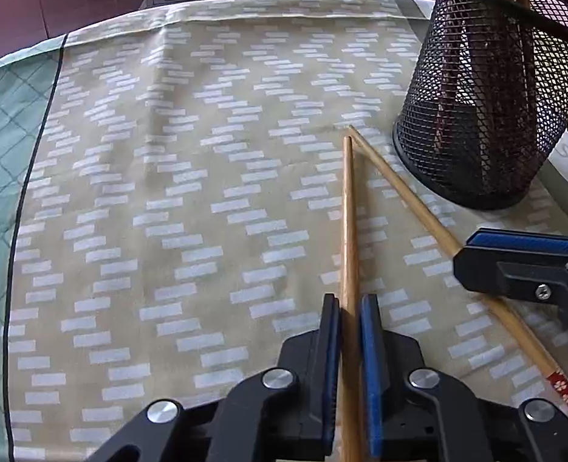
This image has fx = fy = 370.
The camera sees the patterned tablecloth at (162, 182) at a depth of 16.3 centimeters.
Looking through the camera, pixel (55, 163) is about 16.8 centimeters away.
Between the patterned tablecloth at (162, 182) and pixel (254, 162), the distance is 4.4 centimeters.
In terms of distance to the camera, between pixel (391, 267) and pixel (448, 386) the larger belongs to pixel (391, 267).
